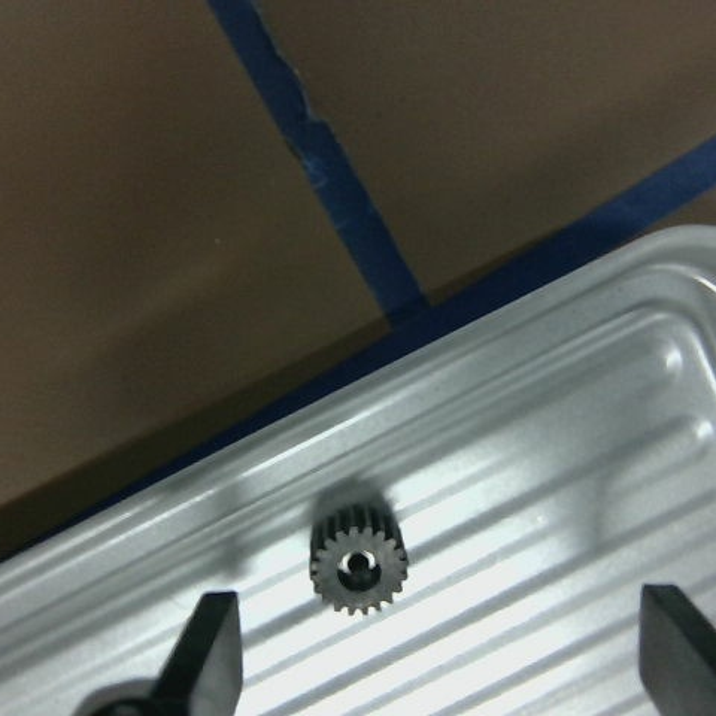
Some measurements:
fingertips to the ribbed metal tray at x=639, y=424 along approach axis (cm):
0.9
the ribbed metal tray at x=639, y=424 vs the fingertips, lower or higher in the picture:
higher
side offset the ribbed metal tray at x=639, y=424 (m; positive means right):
0.048
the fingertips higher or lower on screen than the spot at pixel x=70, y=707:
higher
